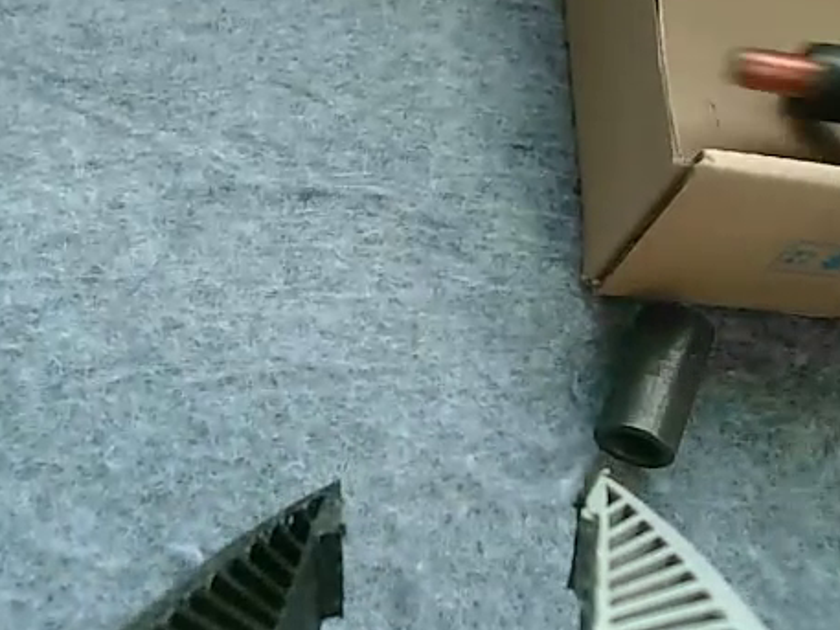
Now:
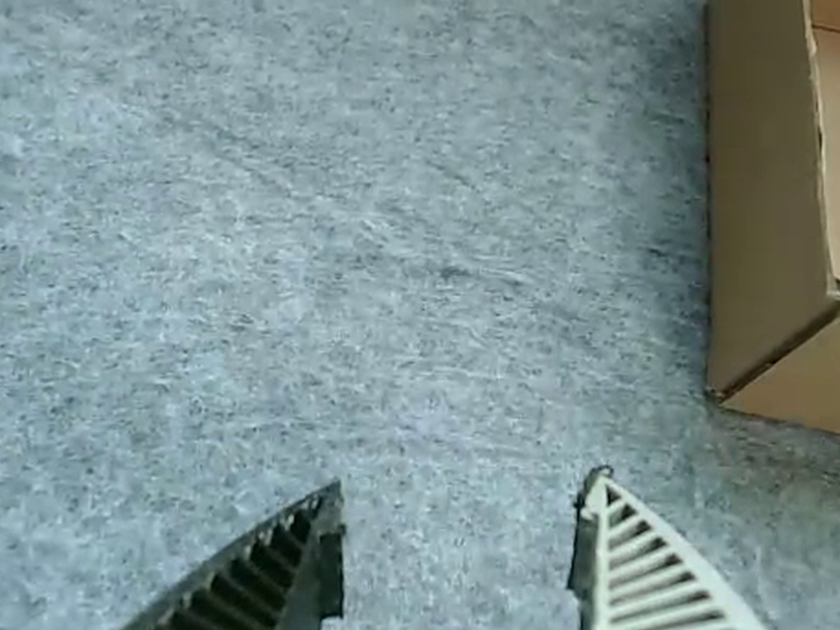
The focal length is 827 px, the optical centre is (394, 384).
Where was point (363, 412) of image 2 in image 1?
[230, 349]
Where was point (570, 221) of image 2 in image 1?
[429, 125]
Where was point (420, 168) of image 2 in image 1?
[265, 89]
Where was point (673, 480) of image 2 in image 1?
[554, 376]
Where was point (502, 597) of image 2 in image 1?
[391, 515]
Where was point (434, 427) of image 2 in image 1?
[306, 354]
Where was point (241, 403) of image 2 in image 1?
[101, 357]
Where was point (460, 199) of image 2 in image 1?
[311, 116]
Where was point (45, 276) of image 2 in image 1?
out of view
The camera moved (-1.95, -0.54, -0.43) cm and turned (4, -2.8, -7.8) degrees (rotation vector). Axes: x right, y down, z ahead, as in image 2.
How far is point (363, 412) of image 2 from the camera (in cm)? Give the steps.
Same point in image 1: (230, 349)
Lens distortion: small
With the camera's turn undone = (230, 349) rotated by (-4, 2.8, 7.8) degrees = (274, 388)
Disparity in x = 274 - 363 = -89 px
Pixels from centre = 274 - 394 = -120 px
Depth = (focal length * move right - pixels from centre * move ahead) / disparity = (827 * (-1.95) - (-120) * (-0.43)) / (-89) = (-1612.65 - 51.6) / (-89) = -1664.25 / (-89) = 18.7 cm
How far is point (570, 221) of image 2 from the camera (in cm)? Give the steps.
Same point in image 1: (429, 125)
Lens distortion: small
With the camera's turn undone = (429, 125) rotated by (-4, 2.8, 7.8) degrees = (499, 196)
Disparity in x = 499 - 570 = -71 px
Pixels from centre = 499 - 394 = 105 px
Depth = (focal length * move right - pixels from centre * move ahead) / disparity = (827 * (-1.95) - 105 * (-0.43)) / (-71) = (-1612.65 - (-45.15)) / (-71) = -1567.5 / (-71) = 22.1 cm
